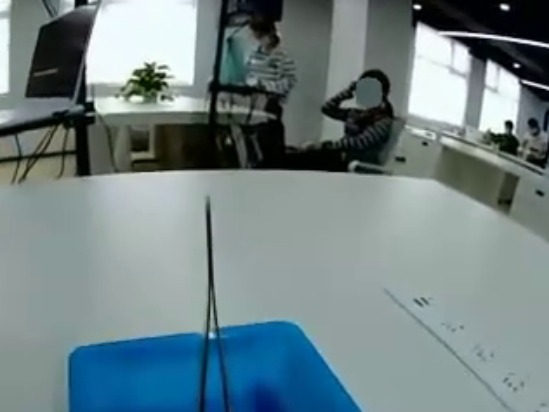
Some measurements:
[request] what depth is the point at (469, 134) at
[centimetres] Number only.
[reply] 512
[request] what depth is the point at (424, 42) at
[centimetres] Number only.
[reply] 478
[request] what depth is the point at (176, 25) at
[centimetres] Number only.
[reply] 392
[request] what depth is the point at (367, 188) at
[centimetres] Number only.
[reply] 74
